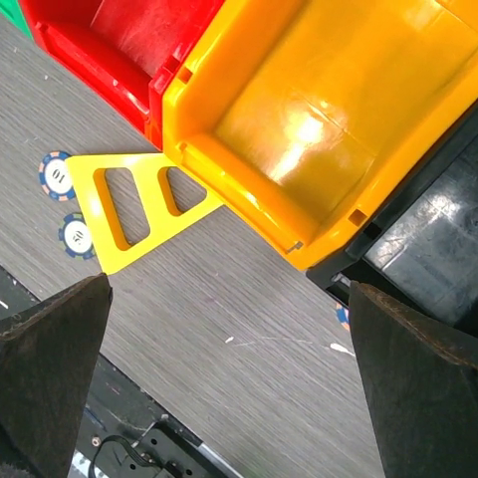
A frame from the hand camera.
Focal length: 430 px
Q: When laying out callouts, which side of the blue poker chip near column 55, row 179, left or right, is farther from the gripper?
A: left
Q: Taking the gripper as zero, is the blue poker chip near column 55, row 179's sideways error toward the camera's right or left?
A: left
